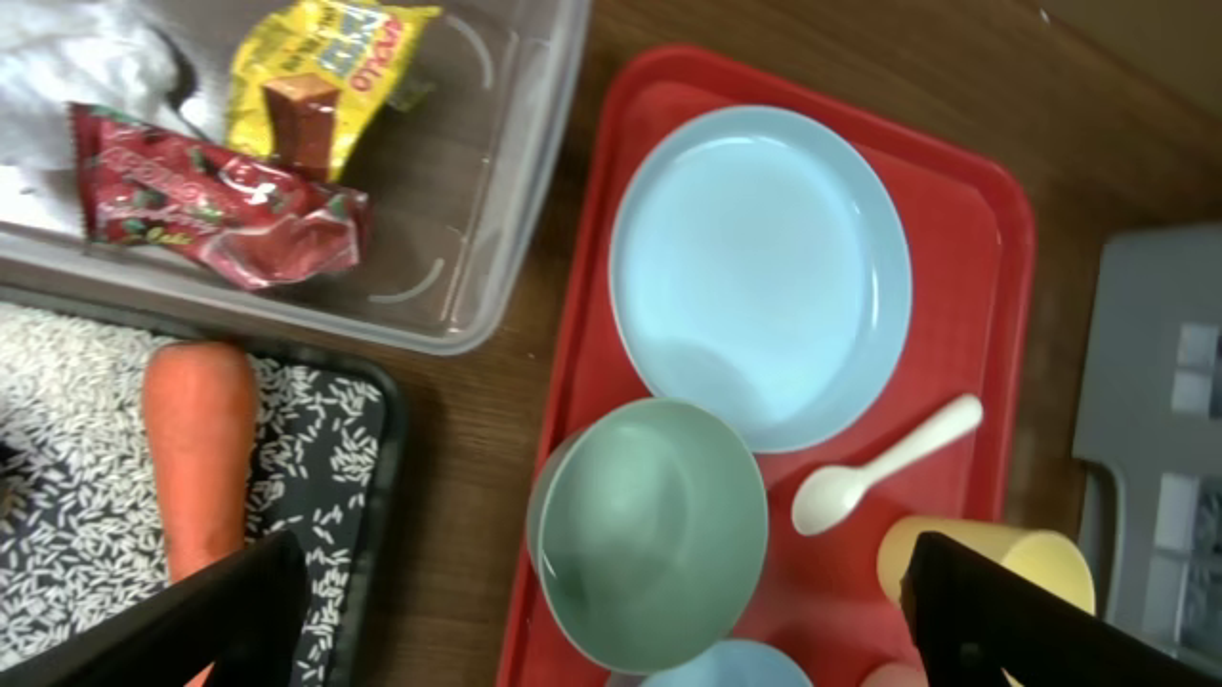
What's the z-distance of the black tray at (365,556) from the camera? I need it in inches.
11.1

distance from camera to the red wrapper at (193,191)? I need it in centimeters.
24.1

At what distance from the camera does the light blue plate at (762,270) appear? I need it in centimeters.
34.9

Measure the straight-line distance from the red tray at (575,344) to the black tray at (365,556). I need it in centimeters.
13.9

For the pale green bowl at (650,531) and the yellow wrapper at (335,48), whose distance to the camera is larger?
pale green bowl

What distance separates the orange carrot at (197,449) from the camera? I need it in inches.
9.2

